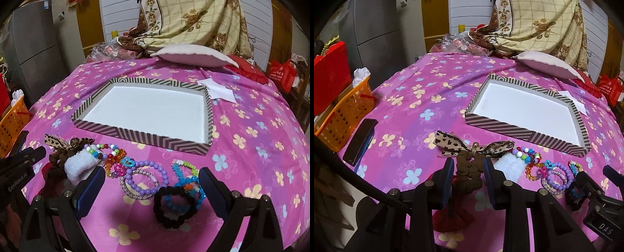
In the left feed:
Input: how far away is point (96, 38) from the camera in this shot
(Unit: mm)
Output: 1012 millimeters
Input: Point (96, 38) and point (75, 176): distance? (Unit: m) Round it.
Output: 1.48 meters
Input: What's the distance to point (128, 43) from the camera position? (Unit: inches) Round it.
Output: 32 inches
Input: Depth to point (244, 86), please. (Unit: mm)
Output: 449 millimeters
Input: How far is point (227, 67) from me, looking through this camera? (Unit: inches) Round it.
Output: 24 inches
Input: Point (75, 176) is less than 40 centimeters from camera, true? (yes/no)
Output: yes
